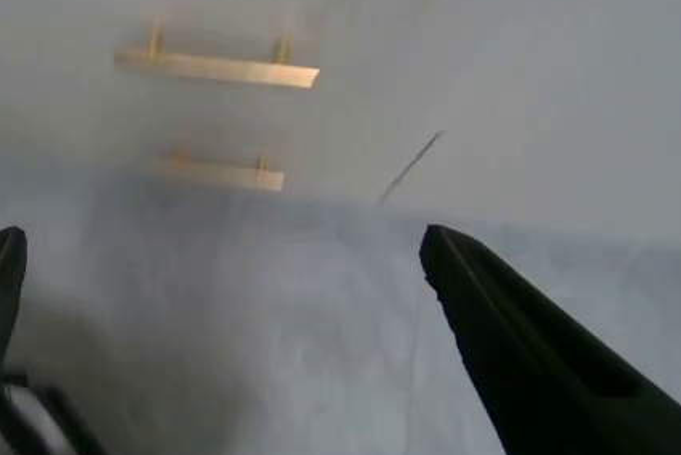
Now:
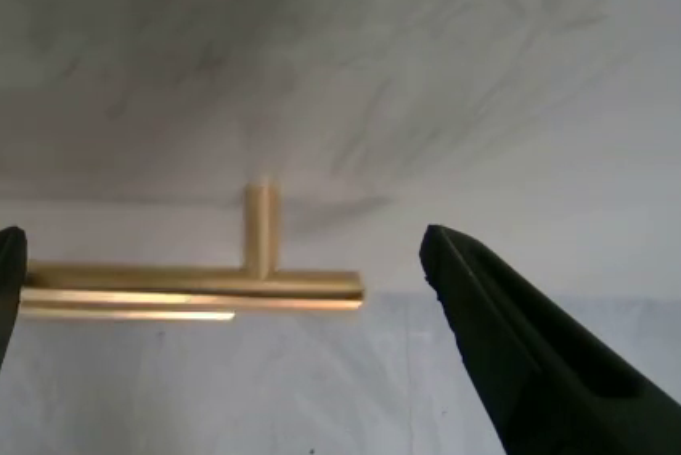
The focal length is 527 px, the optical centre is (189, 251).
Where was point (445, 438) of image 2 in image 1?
[440, 340]
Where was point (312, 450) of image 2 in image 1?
[336, 334]
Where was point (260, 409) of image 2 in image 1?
[302, 299]
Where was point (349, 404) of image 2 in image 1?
[368, 305]
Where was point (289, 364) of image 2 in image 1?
[327, 271]
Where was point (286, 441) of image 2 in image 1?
[318, 324]
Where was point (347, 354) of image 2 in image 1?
[370, 270]
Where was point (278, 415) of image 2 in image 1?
[314, 306]
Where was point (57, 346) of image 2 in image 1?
[166, 239]
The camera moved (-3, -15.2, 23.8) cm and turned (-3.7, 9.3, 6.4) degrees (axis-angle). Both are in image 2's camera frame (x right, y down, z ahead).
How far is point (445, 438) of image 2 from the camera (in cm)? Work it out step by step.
Match in image 1: (440, 340)
Lens distortion: small
Corrected for the turn = (440, 340) rotated by (3.7, -9.3, -6.4) degrees = (346, 279)
Shift in y = 279 - 438 = -159 px
Pixels from centre = 279 - 251 = 28 px
Depth = (focal length × move down - pixels from centre × move ahead) / shift = (527 × (-15.2) - 28 × 23.8) / (-159) = (-8010.4 - 666.4) / (-159) = -8676.8 / (-159) = 54.6 cm
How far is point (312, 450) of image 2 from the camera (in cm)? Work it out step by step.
Match in image 1: (336, 334)
Lens distortion: small
Corrected for the turn = (336, 334) rotated by (3.7, -9.3, -6.4) degrees = (253, 286)
Shift in y = 286 - 450 = -164 px
Pixels from centre = 286 - 251 = 35 px
Depth = (focal length × move down - pixels from centre × move ahead) / shift = (527 × (-15.2) - 35 × 23.8) / (-164) = (-8010.4 - 833) / (-164) = -8843.4 / (-164) = 53.9 cm
